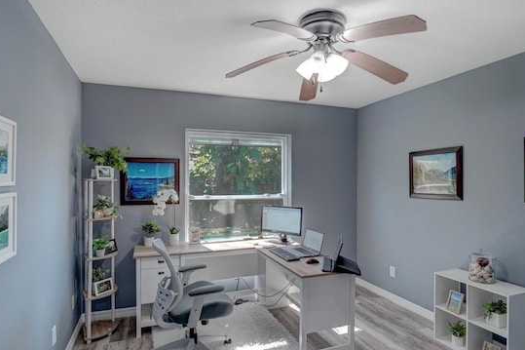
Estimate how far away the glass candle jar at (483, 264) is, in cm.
267.4
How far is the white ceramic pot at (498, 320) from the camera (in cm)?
243.8
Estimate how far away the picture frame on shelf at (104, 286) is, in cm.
302.7
